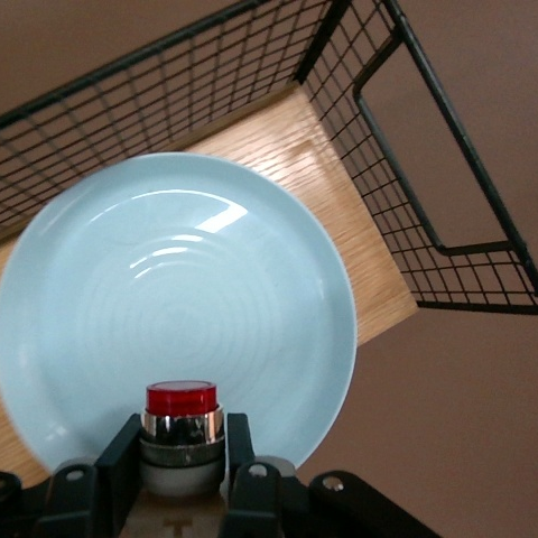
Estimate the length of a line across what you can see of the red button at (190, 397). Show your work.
True span ≈ 2.2 cm
Edges: (147, 400), (216, 396)
Span in the image = √((216 - 147)² + (400 - 396)²) = 69 px
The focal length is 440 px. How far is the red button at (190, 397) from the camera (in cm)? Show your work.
Distance from the camera = focal length × true span / span in the image = 440 × 2.2 / 69 = 14.0 cm
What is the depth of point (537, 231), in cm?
44.2
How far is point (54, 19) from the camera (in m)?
0.398
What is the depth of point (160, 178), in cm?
21.7
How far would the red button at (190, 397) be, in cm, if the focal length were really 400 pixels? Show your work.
Distance from the camera = focal length × true span / span in the image = 400 × 2.2 / 69 = 12.8 cm
